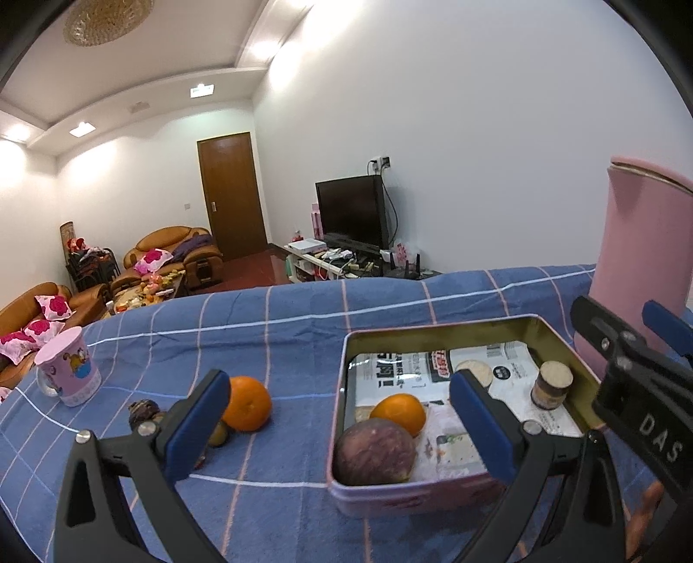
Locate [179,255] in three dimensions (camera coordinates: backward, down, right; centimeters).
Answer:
(-291.8, -52.1, -202.6)

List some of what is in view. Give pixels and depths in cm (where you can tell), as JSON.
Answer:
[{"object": "shallow rectangular metal tin", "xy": [559, 347], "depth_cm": 17.2}, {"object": "pink printed mug", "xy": [69, 368]}, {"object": "worktop", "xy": [303, 321], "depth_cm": 27.9}]

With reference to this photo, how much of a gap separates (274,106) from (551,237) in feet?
10.897

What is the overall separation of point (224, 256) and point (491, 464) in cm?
442.6

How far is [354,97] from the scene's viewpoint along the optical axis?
1461mm

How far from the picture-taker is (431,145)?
1.128 meters

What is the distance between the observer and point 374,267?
4.671ft

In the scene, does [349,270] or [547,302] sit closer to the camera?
[547,302]

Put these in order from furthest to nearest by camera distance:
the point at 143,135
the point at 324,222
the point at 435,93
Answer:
the point at 143,135 > the point at 324,222 > the point at 435,93

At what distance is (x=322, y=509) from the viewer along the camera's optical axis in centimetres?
12.9

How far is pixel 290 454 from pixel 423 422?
101 mm

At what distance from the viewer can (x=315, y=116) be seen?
6.439 ft

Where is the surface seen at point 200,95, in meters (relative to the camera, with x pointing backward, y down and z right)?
(-2.716, -3.015, -2.079)

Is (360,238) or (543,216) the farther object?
(360,238)

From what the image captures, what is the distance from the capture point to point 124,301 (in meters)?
1.573

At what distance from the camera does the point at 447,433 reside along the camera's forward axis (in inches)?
6.67

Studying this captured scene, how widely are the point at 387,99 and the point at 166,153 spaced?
359.6 centimetres

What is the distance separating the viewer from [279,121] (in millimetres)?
2669
